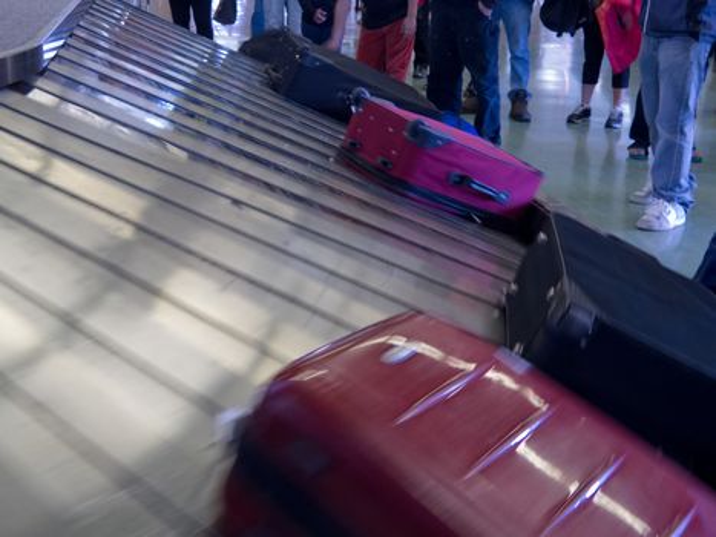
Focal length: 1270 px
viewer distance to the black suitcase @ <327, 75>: 4.7 m
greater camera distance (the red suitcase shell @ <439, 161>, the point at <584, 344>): the red suitcase shell @ <439, 161>
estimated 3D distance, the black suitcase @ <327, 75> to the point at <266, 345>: 2.0 m
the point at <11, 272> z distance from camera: 2.8 m
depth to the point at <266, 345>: 2.8 m
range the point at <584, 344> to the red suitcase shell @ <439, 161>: 1.2 m
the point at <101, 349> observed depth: 2.7 m
